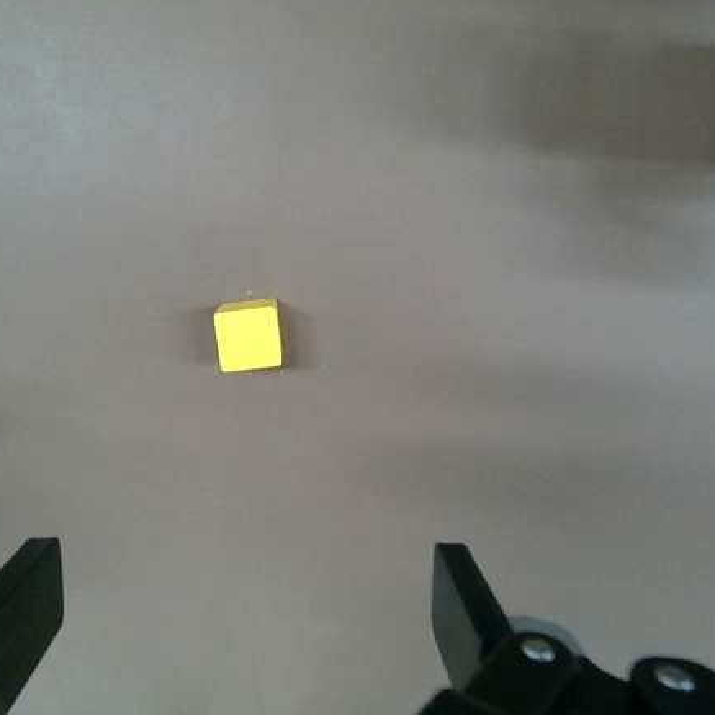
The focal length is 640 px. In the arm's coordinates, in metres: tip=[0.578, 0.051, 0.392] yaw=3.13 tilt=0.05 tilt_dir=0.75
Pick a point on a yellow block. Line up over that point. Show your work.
Yellow block: pixel (246, 324)
Going straight down, the gripper lands at: (296, 327)
Offset right in the image ≈ -0.039 m
Offset up in the image ≈ 0.011 m
Image right, in the arm's axes = (cos(yaw), sin(yaw)) = (cos(3.13), sin(3.13)) = (-1.000, 0.012)
Image up, in the arm's axes = (-sin(yaw), cos(yaw)) = (-0.012, -1.000)
Move = offset right * image right + offset up * image up = -0.039 * (-1.000, 0.012) + 0.011 * (-0.012, -1.000) = (0.039, -0.011) m
New position = tip + move = (0.578, 0.051) + (0.039, -0.011) = (0.617, 0.040) m
Length of the move = sqrt(0.039^2 + (-0.011)^2) = 0.041 m
Lined up before the move (within 0.02 m)? 0.041 >= 0.02, so no
